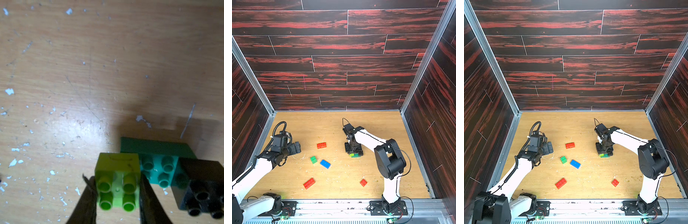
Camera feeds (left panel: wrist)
(1) In the eye-in-hand camera, how far vertically is the teal long brick located at x=158, y=166 from the gripper's approach line? Measure in millimeters.
Solution: You need 4 mm up.
(2) In this image, how far are the gripper's fingertips from the black square brick located at x=207, y=184? Measure in millimeters.
Solution: Looks like 63 mm.
(3) The teal long brick located at x=158, y=166 sideways from the fingers: how far? Measure in millimeters.
Solution: From here, 36 mm right.
(4) how far do the fingers have to go forward to get to the teal long brick located at x=158, y=166
Measure in millimeters.
Solution: About 11 mm, forward only.
